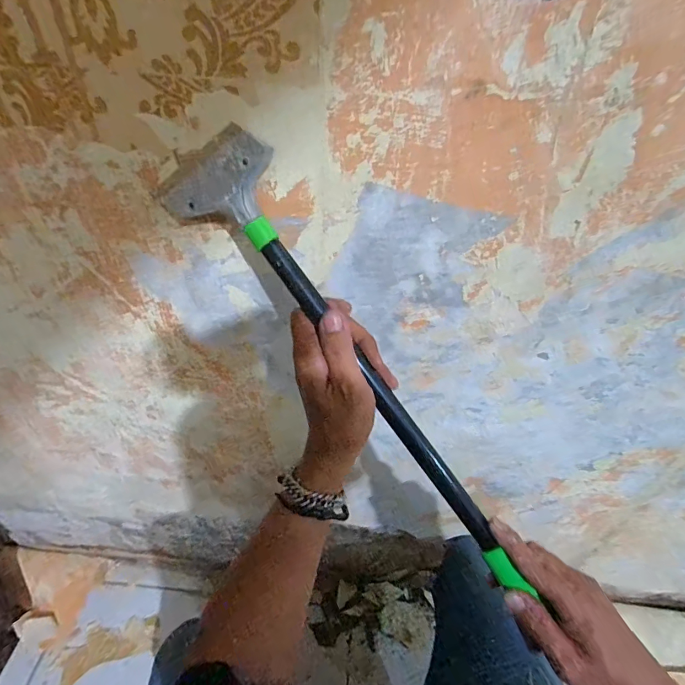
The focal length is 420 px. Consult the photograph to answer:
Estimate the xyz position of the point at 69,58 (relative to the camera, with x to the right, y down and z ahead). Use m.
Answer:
(-0.191, -0.198, 0.290)

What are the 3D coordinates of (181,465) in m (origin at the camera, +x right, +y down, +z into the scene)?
(-0.256, 0.195, 0.661)

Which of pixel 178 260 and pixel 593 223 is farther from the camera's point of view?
pixel 178 260

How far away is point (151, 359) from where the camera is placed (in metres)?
0.49

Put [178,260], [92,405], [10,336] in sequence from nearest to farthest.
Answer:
1. [178,260]
2. [10,336]
3. [92,405]

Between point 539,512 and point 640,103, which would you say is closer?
point 640,103

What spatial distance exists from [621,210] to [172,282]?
15.63 inches

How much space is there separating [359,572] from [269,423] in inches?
22.32

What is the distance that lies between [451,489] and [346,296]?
19.4 centimetres

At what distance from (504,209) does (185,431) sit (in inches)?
19.62

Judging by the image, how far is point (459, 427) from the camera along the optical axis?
52.6 centimetres

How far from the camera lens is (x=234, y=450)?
61.1 centimetres

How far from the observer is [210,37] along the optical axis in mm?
273

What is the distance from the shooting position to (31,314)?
46.3 cm

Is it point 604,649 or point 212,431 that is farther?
point 212,431

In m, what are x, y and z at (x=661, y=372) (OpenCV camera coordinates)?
(0.326, 0.031, 0.425)

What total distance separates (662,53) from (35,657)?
1.26m

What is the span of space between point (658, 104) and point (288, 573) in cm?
96.3

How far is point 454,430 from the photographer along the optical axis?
1.742 feet

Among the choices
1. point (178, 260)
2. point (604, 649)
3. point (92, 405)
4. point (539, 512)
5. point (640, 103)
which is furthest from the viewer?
point (539, 512)

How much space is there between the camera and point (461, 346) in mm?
430

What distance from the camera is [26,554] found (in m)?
0.95

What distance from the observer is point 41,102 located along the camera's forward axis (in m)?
0.31
